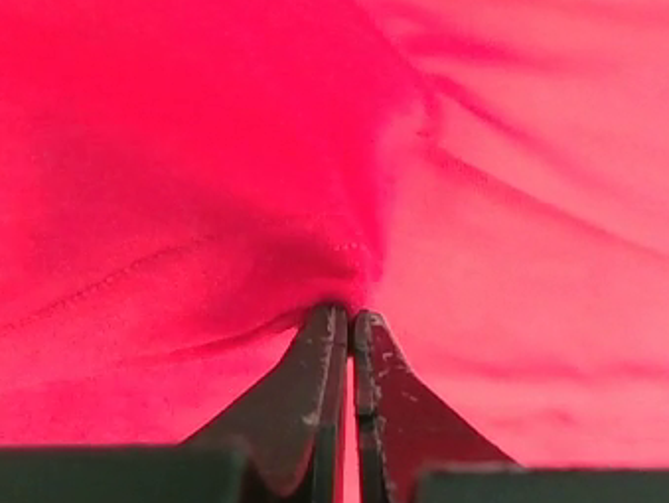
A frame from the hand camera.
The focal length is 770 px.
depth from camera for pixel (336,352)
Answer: Roughly 11.7 cm.
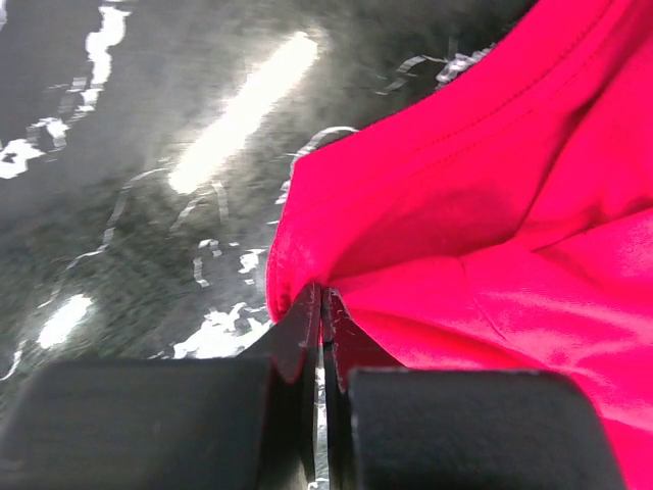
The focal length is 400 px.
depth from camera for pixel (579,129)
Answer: Roughly 11.9 cm.
